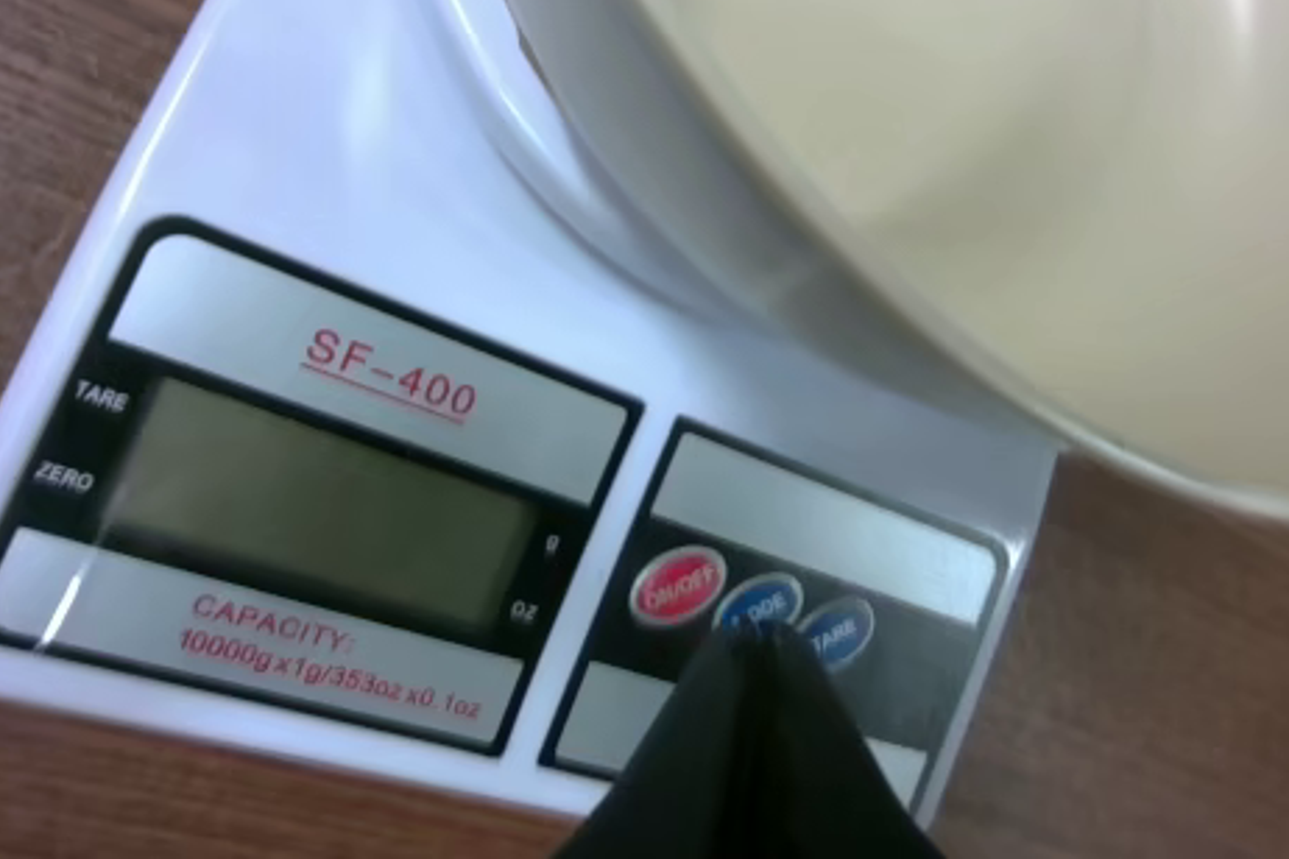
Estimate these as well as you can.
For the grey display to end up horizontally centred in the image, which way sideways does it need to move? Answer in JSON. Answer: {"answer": "right"}
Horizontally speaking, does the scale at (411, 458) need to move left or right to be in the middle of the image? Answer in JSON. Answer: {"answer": "right"}
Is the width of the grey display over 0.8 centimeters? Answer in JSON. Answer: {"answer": true}
